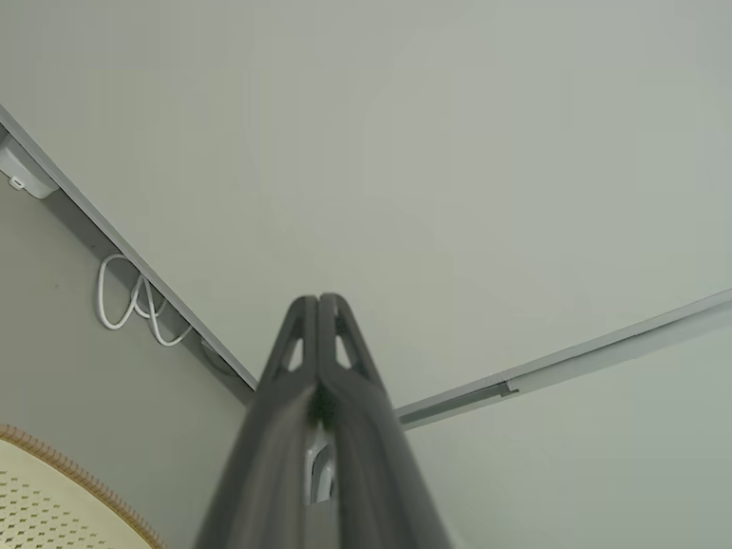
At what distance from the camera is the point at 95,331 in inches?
26.86

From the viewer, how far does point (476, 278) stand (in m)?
0.773

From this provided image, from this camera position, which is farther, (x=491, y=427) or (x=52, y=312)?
(x=491, y=427)

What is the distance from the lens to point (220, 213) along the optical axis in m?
0.693

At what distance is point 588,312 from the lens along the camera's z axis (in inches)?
32.10

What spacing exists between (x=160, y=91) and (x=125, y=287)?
356 mm

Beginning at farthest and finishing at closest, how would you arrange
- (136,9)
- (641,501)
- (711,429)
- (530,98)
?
1. (641,501)
2. (711,429)
3. (530,98)
4. (136,9)

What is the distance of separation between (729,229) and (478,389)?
1.591 feet

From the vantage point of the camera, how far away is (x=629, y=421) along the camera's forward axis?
0.960 m

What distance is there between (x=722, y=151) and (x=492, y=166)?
31.5 centimetres

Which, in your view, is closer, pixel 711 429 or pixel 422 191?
pixel 422 191

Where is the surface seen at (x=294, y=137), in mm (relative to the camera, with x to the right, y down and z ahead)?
(-97, -189, 635)

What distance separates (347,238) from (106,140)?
375 mm

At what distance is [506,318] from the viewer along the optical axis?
81.9cm

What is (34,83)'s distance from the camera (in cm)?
58.0

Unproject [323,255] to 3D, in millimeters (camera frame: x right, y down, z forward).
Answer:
(-67, -31, 740)

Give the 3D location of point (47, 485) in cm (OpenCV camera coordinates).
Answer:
(-29.3, 19.6, 40.2)

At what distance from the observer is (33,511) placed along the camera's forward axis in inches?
16.49

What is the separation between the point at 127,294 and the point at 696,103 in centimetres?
89.6

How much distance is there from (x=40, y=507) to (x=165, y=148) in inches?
18.13

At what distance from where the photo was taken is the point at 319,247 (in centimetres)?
73.2

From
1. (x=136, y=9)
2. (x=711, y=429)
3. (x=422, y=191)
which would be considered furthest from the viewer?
(x=711, y=429)

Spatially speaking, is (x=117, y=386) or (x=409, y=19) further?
(x=117, y=386)
